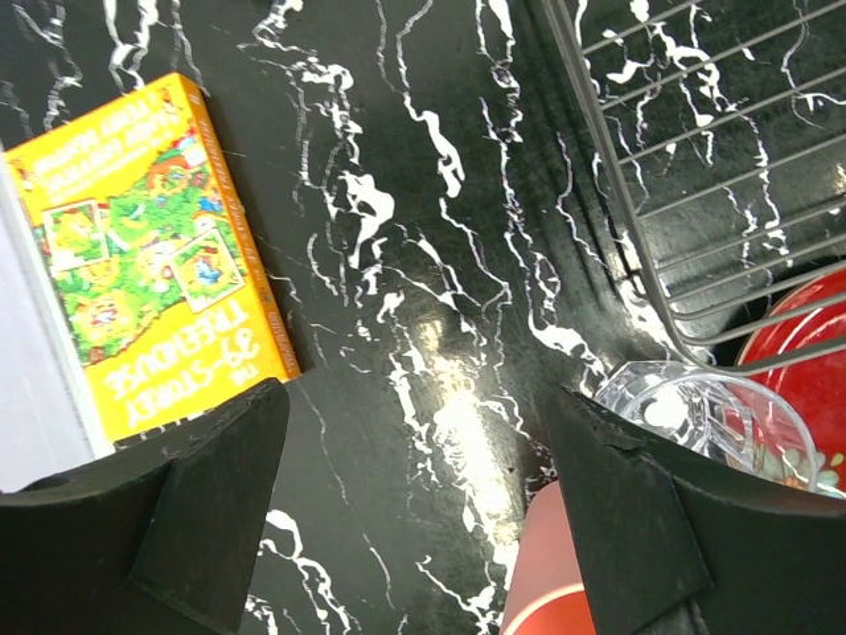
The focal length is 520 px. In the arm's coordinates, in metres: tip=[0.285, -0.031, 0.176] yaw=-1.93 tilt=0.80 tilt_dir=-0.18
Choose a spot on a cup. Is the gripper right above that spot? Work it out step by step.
Cup: pixel (536, 585)
Spot straight below the gripper: (471, 333)
Gap right in the picture ≈ 0.038 m
Gap up in the picture ≈ -0.088 m
Picture right, in the arm's axes = (cos(yaw), sin(yaw)) = (cos(-1.93), sin(-1.93)) = (-0.352, -0.936)
Picture up, in the arm's axes = (-sin(yaw), cos(yaw)) = (0.936, -0.352)
Move = gap right · picture right + gap up · picture up = 0.038 · (-0.352, -0.936) + (-0.088) · (0.936, -0.352) = (-0.096, -0.005) m
Target = tip + move = (0.285, -0.031) + (-0.096, -0.005) = (0.189, -0.036) m
Length of the move = √((-0.096)² + (-0.005)²) = 0.096 m
Lined up (within 0.02 m)? 0.096 ≥ 0.02, so no
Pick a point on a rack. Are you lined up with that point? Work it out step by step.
Rack: pixel (721, 267)
Spot straight below the gripper: (471, 333)
Gap right in the picture ≈ 0.139 m
Gap up in the picture ≈ 0.040 m
Picture right, in the arm's axes = (cos(yaw), sin(yaw)) = (cos(-1.93), sin(-1.93)) = (-0.352, -0.936)
Picture up, in the arm's axes = (-sin(yaw), cos(yaw)) = (0.936, -0.352)
Move = gap right · picture right + gap up · picture up = 0.139 · (-0.352, -0.936) + 0.040 · (0.936, -0.352) = (-0.011, -0.144) m
Target = tip + move = (0.285, -0.031) + (-0.011, -0.144) = (0.274, -0.175) m
Length of the move = √((-0.011)² + (-0.144)²) = 0.144 m
Lined up (within 0.02 m)? 0.144 ≥ 0.02, so no
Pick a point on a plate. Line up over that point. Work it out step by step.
Plate: pixel (812, 384)
Spot straight below the gripper: (471, 333)
Gap right in the picture ≈ 0.184 m
Gap up in the picture ≈ -0.022 m
Picture right, in the arm's axes = (cos(yaw), sin(yaw)) = (cos(-1.93), sin(-1.93)) = (-0.352, -0.936)
Picture up, in the arm's axes = (-sin(yaw), cos(yaw)) = (0.936, -0.352)
Move = gap right · picture right + gap up · picture up = 0.184 · (-0.352, -0.936) + (-0.022) · (0.936, -0.352) = (-0.085, -0.164) m
Target = tip + move = (0.285, -0.031) + (-0.085, -0.164) = (0.200, -0.195) m
Length of the move = √((-0.085)² + (-0.164)²) = 0.185 m
Lined up before moving (within 0.02 m)? 0.185 ≥ 0.02, so no
